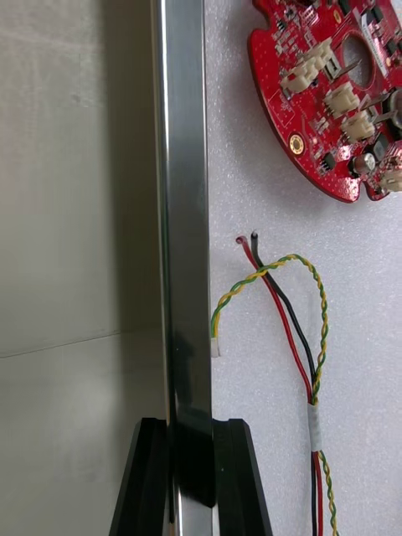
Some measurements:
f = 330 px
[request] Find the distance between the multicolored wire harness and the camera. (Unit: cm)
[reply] 14.1 cm
